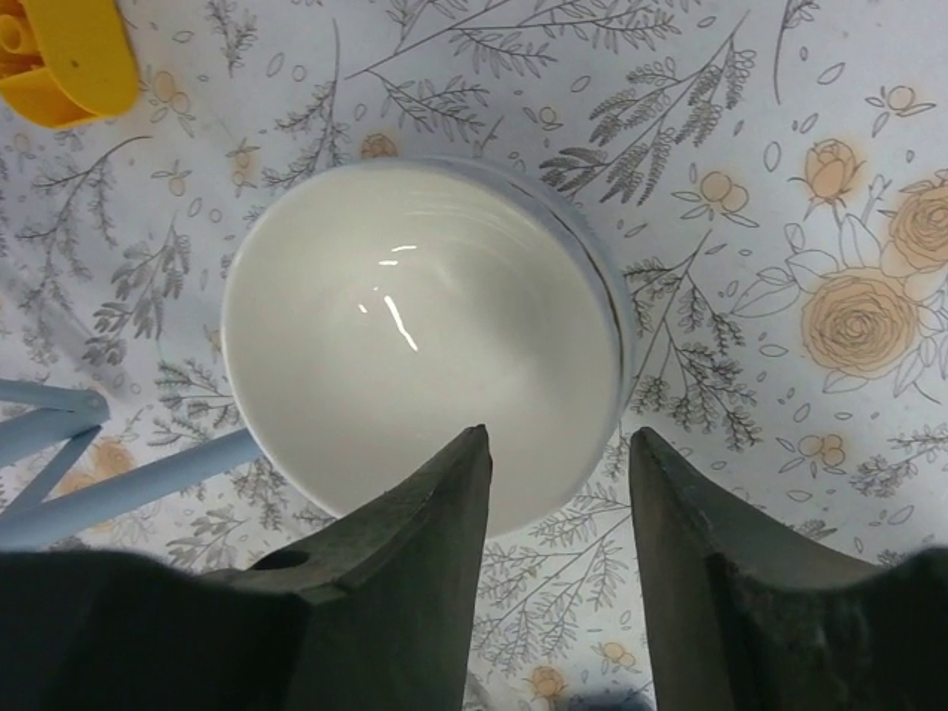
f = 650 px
* **the yellow block seen at (51, 54) sideways correction:** 19.3 cm to the left
* **depth at the yellow block seen at (51, 54):** 24.2 cm
